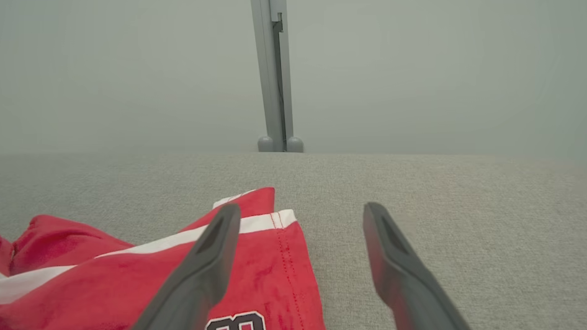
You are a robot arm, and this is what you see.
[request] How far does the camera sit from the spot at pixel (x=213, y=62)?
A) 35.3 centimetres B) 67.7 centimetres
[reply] B
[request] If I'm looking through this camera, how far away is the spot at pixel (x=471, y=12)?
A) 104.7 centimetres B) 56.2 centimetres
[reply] B
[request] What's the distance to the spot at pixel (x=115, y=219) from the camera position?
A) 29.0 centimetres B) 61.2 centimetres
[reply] A
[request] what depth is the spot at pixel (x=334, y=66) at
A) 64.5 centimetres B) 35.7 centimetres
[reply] A
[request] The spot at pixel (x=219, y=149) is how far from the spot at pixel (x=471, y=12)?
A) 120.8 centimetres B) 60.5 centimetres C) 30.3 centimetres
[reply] B
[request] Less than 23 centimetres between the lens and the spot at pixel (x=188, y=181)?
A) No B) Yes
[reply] A
